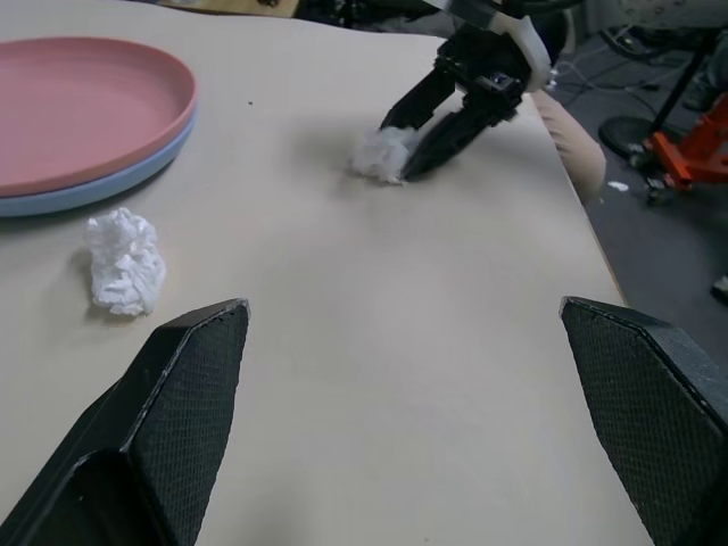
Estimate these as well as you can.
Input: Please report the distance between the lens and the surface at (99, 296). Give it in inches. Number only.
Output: 8.0
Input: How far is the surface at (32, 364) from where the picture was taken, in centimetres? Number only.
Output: 19.2
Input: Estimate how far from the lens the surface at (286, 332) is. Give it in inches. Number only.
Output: 8.4
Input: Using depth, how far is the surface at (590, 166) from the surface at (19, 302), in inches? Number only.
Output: 35.9
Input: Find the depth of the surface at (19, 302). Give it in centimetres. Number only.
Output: 21.3
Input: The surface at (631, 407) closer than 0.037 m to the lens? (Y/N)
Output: N
